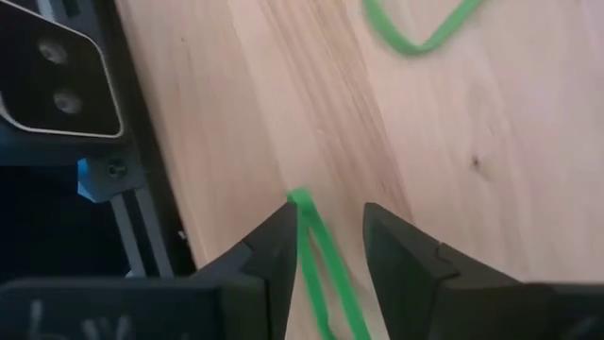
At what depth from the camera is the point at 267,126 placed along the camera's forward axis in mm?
127

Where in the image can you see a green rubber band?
(321,255)

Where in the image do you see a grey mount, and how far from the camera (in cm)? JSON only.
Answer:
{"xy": [57, 75], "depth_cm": 10.0}

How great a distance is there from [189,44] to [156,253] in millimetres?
90

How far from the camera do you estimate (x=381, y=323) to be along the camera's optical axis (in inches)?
4.84

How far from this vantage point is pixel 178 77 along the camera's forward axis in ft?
0.432

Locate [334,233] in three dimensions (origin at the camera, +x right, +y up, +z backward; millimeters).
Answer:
(13, -26, -125)

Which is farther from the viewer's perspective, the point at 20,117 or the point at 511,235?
the point at 511,235

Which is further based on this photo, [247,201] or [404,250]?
[247,201]

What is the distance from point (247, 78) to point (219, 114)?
0.019 m

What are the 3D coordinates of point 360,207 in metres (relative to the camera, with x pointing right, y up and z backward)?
(0.024, -0.015, -0.124)

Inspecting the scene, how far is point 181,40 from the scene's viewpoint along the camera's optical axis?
0.430 feet

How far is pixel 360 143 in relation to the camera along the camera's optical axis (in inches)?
4.86

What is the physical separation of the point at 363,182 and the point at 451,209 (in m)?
0.036

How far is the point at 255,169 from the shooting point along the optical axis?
0.128 metres

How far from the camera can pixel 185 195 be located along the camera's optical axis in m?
0.132

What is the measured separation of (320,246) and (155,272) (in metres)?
0.071

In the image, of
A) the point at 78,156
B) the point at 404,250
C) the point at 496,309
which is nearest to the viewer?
the point at 496,309

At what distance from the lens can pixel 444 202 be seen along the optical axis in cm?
12.0
